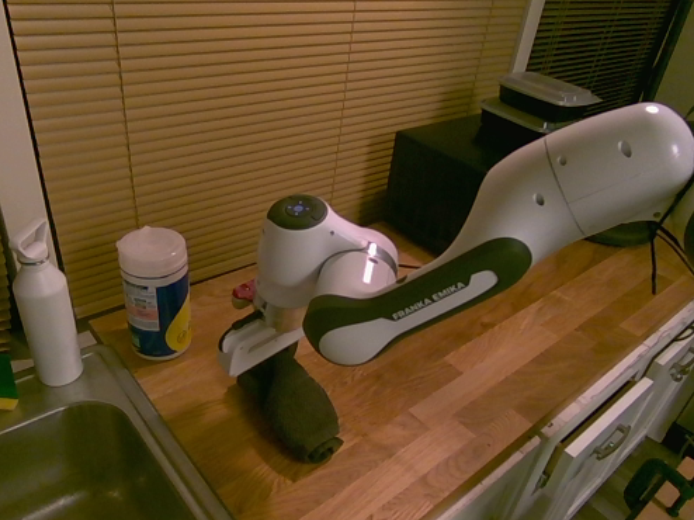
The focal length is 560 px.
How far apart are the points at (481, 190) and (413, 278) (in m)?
0.115
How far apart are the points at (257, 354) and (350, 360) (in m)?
0.194
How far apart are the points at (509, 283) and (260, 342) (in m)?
0.350
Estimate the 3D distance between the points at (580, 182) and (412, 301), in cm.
19.2
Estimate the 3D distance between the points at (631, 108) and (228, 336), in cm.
51.0
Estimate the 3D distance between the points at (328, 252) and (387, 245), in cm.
7.6
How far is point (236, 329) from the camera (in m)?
0.728
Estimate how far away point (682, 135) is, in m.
0.485
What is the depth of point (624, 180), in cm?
50.0
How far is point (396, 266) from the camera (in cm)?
69.2
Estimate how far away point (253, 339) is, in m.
0.746
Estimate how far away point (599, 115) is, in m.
0.527
